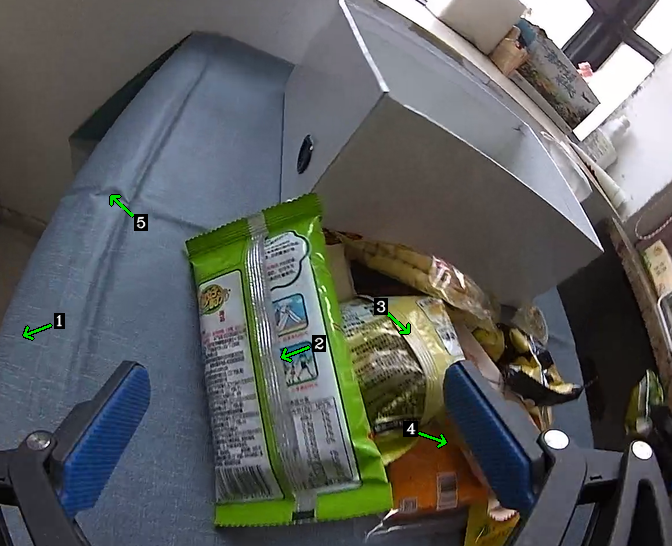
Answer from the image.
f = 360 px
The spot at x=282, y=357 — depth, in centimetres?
14.4
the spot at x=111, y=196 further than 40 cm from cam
no
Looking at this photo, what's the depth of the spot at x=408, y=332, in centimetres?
16.1
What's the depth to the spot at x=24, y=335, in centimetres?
11.8
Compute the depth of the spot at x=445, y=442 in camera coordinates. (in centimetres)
18.5
